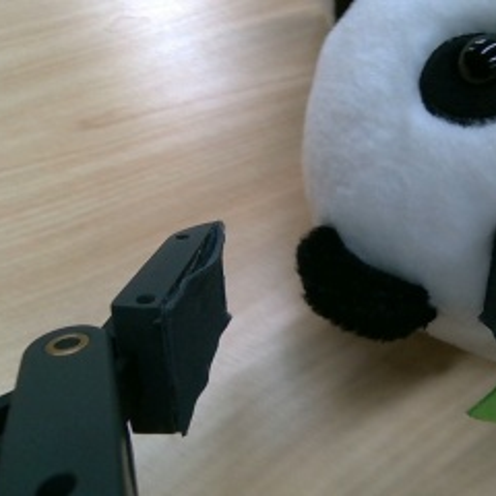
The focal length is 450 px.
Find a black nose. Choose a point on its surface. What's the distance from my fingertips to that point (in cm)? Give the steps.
Where the fingertips would meet: pixel (352, 256), depth ≈ 11.2 cm
Black nose: pixel (360, 296), depth ≈ 10.3 cm
Ahead = object depth - fingertip depth = 10.3 - 11.2 = -0.9 cm
Right of the fingertips ≈ 0.1 cm
Down from the fingertips ≈ 0.9 cm
Total distance = √(ahead² + right² + down²) = √((-0.9)² + 0.1² + 0.9²) = 1.3 cm
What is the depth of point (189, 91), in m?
0.199
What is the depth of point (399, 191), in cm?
10.1
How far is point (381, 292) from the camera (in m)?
0.106
